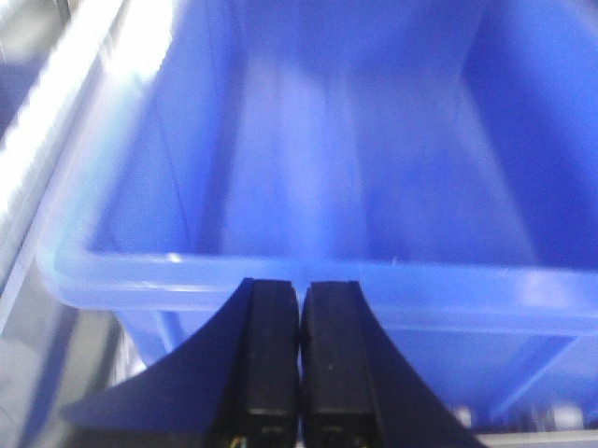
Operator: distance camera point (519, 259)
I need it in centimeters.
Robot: About 41.3 centimeters from the camera.
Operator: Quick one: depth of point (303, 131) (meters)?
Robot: 0.521 meters, roughly.
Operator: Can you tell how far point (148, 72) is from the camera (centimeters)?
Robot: Around 27.9 centimeters.
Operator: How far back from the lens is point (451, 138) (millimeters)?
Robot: 527 millimeters, roughly.
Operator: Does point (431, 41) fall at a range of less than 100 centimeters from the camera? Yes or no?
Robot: Yes
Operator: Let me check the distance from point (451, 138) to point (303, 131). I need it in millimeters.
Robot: Roughly 169 millimeters in a straight line.
